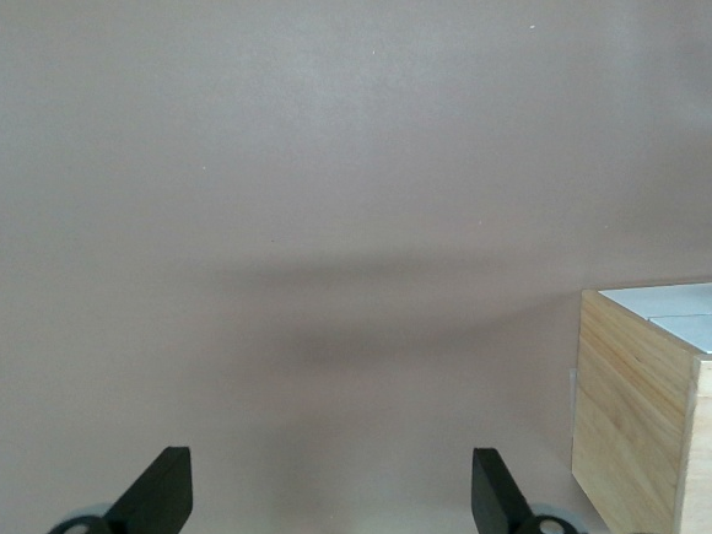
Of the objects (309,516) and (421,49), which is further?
(309,516)

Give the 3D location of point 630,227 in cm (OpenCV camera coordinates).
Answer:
(31.9, -4.6, 54.6)

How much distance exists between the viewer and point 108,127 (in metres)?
0.519

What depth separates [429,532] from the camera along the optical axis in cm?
64.5

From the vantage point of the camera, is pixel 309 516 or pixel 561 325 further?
pixel 309 516

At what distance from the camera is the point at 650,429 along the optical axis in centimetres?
44.7

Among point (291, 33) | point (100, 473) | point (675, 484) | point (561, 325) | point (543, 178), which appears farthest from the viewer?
point (100, 473)

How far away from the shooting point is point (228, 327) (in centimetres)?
57.4

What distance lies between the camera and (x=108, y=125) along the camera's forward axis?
0.519 meters

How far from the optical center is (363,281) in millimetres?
561

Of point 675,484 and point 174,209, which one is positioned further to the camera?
point 174,209

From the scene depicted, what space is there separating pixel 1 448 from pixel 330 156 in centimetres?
56.5

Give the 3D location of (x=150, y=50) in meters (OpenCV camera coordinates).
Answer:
(-0.215, -0.225, 0.501)

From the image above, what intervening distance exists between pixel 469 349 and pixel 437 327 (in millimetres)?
50

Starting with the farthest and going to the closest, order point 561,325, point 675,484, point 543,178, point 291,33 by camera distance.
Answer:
point 561,325 > point 543,178 > point 291,33 > point 675,484

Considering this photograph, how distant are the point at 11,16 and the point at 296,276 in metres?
0.393

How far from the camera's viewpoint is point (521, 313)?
1.873ft

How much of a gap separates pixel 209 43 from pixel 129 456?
0.513 meters

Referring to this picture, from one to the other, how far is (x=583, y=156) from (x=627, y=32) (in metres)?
0.131

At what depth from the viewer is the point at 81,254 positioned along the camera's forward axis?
552mm

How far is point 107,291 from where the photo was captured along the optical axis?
1.847 feet

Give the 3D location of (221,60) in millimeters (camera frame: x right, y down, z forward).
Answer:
(-141, -216, 504)

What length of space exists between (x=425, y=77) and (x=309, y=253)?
0.229 m
